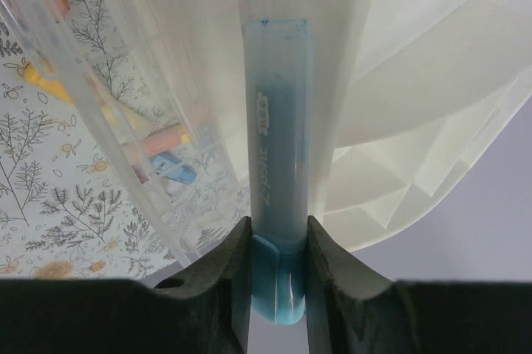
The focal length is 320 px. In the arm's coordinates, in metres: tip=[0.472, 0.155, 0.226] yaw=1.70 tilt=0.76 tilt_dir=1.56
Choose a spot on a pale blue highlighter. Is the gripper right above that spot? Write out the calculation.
Pale blue highlighter: at (278, 37)
Going straight down, the gripper lands at: (81, 32)
Gap right in the image ≈ 0.010 m
Gap up in the image ≈ 0.082 m
Image right, in the arm's axes = (cos(yaw), sin(yaw)) = (cos(1.70), sin(1.70)) = (-0.129, 0.992)
Image up, in the arm's axes = (-sin(yaw), cos(yaw)) = (-0.992, -0.129)
Move = gap right · image right + gap up · image up = 0.010 · (-0.129, 0.992) + 0.082 · (-0.992, -0.129) = (-0.083, -0.001) m
New position = tip + move = (0.472, 0.155) + (-0.083, -0.001) = (0.389, 0.154) m
Distance to move = √((-0.083)² + (-0.001)²) = 0.083 m
Lined up (within 0.02 m)? 0.083 ≥ 0.02, so no
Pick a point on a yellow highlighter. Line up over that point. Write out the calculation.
Yellow highlighter: at (140, 123)
Going straight down, the gripper lands at: (81, 32)
Gap right in the image ≈ 0.007 m
Gap up in the image ≈ -0.103 m
Image right, in the arm's axes = (cos(yaw), sin(yaw)) = (cos(1.70), sin(1.70)) = (-0.129, 0.992)
Image up, in the arm's axes = (-sin(yaw), cos(yaw)) = (-0.992, -0.129)
Move = gap right · image right + gap up · image up = 0.007 · (-0.129, 0.992) + (-0.103) · (-0.992, -0.129) = (0.101, 0.020) m
New position = tip + move = (0.472, 0.155) + (0.101, 0.020) = (0.573, 0.175) m
Distance to move = √(0.101² + 0.020²) = 0.103 m
Lined up before moving (within 0.02 m)? 0.103 ≥ 0.02, so no
